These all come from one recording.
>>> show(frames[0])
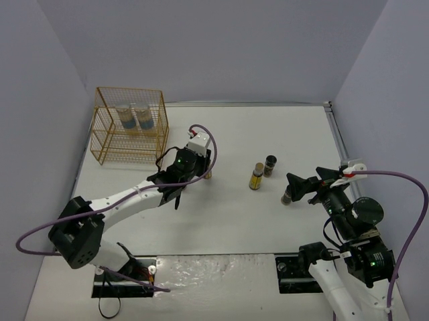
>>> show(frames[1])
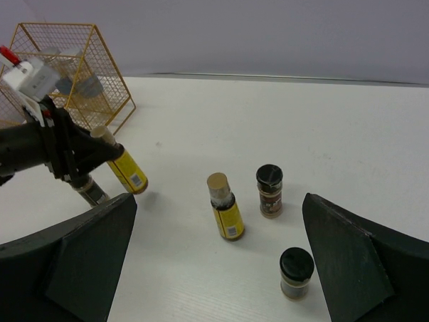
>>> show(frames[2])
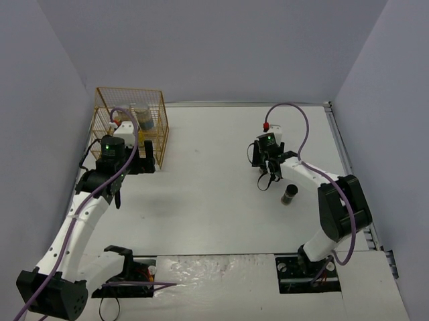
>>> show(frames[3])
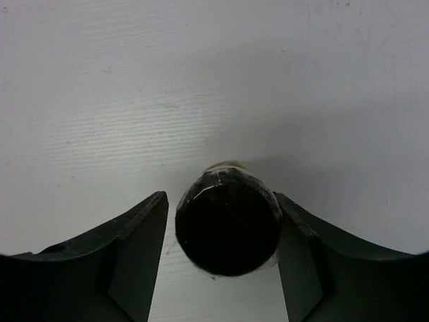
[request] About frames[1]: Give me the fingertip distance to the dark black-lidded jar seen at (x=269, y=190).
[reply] 11.5 inches
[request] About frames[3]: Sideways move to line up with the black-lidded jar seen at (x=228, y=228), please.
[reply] right: 0.2 inches
